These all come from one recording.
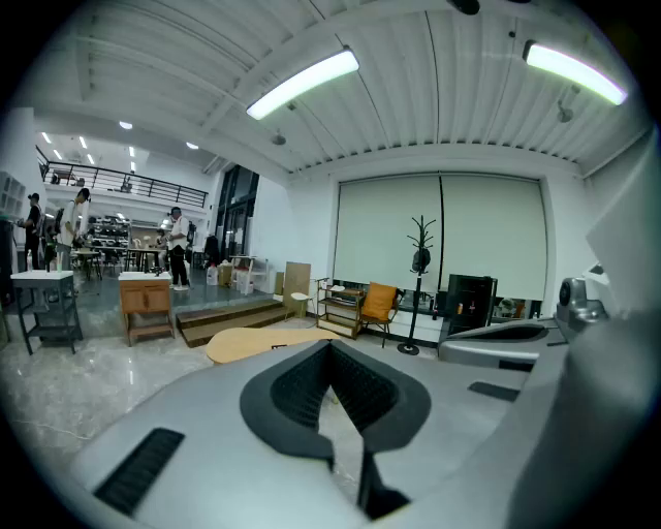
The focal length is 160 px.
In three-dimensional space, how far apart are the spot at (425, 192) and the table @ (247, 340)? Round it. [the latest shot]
approx. 2.9 m

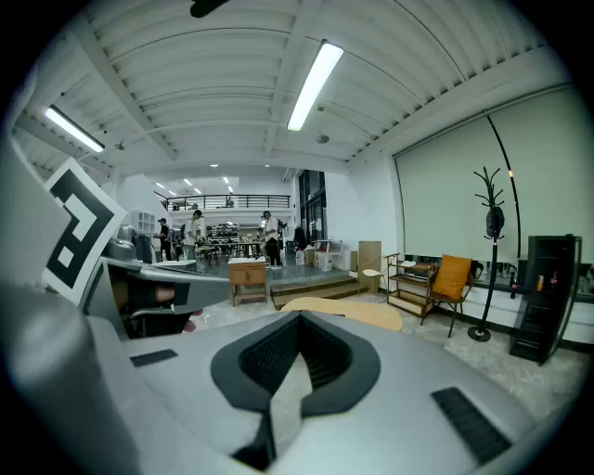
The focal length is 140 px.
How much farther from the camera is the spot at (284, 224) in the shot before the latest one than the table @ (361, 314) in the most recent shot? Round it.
2.3 m

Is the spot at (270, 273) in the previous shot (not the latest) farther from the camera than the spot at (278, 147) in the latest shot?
yes

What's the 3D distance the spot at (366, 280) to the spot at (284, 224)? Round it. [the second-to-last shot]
approx. 2.1 m

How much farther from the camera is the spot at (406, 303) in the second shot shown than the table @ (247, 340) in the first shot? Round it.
0.6 m

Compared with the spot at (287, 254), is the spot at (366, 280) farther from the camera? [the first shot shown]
no

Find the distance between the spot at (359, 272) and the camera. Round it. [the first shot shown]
approx. 2.7 m

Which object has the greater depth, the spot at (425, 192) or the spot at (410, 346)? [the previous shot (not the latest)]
the spot at (425, 192)

